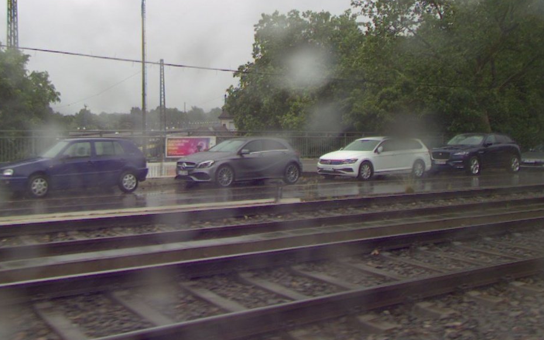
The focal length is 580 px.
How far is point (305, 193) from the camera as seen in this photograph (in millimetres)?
12148

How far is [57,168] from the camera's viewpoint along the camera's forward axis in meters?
13.7

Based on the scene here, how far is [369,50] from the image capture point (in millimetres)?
38146

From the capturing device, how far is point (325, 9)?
6358cm

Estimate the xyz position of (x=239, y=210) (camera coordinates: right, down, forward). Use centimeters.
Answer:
(-56, 65, 964)

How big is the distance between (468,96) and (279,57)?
104 ft

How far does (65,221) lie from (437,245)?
15.8ft

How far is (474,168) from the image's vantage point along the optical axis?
24.1 m

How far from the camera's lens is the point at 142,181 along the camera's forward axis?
54.3 ft

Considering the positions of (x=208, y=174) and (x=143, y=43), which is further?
(x=143, y=43)

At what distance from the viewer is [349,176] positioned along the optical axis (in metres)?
20.1

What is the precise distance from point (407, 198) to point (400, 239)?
4.94 metres

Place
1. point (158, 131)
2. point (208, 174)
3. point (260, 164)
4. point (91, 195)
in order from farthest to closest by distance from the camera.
point (158, 131), point (260, 164), point (208, 174), point (91, 195)

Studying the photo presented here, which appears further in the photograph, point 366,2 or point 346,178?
point 366,2

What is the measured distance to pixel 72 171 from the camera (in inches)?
550

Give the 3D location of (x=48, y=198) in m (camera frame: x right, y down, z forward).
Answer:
(-5.49, 0.70, 13.66)

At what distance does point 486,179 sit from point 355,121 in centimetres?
1674

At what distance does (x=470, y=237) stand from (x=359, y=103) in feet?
81.1

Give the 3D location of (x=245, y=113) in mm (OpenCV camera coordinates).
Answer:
(-3157, -6283, 66322)

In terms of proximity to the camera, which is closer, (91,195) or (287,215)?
(287,215)

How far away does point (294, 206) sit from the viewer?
1030 centimetres

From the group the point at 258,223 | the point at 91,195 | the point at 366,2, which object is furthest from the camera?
the point at 366,2

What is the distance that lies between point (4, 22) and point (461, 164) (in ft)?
89.7
